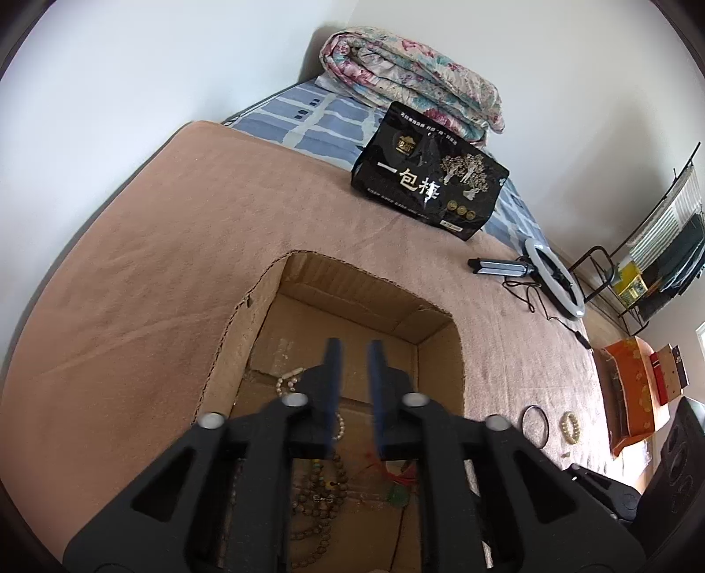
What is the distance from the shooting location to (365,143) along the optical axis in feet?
1.906

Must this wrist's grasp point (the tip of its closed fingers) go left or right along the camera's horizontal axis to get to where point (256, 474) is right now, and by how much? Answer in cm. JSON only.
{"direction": "left", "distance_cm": 2.1}

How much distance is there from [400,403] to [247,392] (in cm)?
15.0

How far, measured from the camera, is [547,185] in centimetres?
140.3

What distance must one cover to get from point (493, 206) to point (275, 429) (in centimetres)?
46.6

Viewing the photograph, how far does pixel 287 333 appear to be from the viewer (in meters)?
0.225

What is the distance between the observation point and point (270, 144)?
39.5 centimetres

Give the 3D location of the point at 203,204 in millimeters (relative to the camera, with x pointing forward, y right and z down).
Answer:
(276, -176, -86)

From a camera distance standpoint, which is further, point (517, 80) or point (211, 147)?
point (517, 80)

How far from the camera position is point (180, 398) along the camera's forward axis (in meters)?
0.158

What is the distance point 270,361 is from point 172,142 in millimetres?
349

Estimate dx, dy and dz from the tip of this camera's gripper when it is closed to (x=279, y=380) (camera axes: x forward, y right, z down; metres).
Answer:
(0.065, -0.057, 0.045)

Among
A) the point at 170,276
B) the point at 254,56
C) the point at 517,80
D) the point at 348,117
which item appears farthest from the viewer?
the point at 517,80

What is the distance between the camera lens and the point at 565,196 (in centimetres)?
141.9

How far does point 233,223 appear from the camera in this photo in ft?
0.916

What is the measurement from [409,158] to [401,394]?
0.361 meters

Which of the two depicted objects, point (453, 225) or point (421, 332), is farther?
point (453, 225)

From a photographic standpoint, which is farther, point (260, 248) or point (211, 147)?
point (211, 147)

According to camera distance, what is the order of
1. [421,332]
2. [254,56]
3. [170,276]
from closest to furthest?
[170,276] < [421,332] < [254,56]

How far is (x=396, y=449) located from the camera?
2.65 inches

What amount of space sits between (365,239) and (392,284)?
13.8 cm

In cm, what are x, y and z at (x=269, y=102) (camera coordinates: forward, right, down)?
(58.3, -22.2, -46.0)

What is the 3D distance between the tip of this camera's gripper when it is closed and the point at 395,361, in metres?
0.136

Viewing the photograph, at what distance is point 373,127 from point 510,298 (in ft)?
1.902

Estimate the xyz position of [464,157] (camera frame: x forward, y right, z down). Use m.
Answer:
(0.368, 0.171, -0.186)

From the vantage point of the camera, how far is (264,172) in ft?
1.147

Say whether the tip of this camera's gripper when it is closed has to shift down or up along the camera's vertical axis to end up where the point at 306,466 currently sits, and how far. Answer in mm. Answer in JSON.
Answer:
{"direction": "down", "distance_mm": 105}
